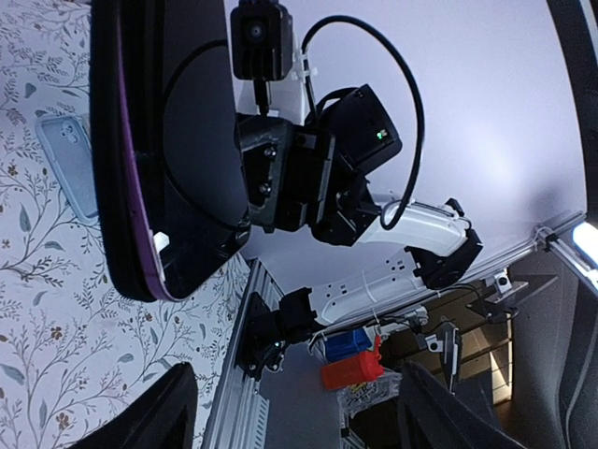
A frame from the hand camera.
**Imagine wiping the image blank with a sideways stroke beginning at the left border. Does the floral cloth seen at [84, 348] vanish ahead of the centre point?
A: no
B: yes**
B: yes

**If the camera pans steadily, which direction, left or right, keeps the blue case seen at [63, 137] in view the longest?
A: right
B: left**
B: left

